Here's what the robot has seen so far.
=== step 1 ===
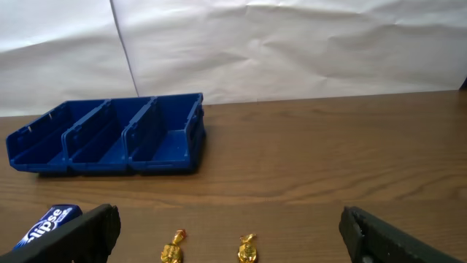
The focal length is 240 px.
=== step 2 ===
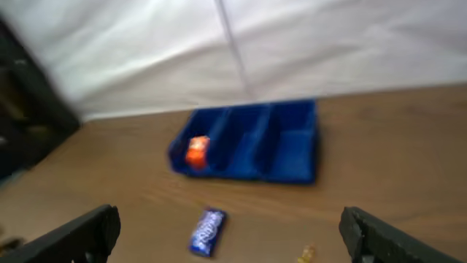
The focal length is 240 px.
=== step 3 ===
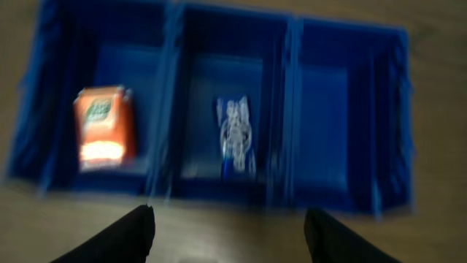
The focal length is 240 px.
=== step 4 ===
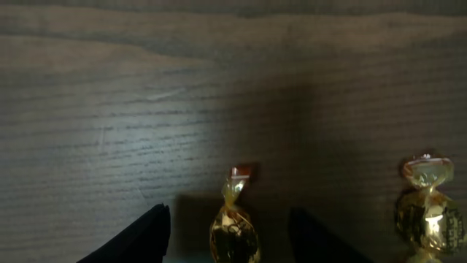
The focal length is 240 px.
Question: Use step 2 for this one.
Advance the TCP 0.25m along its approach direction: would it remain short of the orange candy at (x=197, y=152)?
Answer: yep

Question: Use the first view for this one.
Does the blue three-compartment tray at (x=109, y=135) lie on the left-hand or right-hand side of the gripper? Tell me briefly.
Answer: Left, that's it.

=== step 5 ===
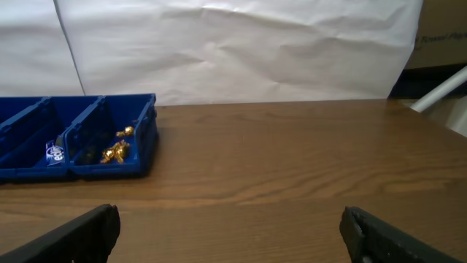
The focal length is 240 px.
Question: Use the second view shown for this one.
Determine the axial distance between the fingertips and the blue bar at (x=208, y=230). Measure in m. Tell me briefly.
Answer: 0.195m.

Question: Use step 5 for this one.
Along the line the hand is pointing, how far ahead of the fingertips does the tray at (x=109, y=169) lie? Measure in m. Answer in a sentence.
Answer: The tray at (x=109, y=169) is 0.204m ahead.

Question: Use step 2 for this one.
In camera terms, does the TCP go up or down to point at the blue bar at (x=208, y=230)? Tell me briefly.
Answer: Direction: down.

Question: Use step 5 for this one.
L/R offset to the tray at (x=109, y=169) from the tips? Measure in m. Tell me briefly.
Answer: Roughly 0.182m left.

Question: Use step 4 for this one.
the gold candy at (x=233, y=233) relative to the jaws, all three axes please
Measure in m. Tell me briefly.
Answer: 0.000m right, 0.009m down and 0.006m back in the gripper frame.

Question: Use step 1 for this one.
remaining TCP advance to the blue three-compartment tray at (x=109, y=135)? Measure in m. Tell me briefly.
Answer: About 0.335m along the axis.

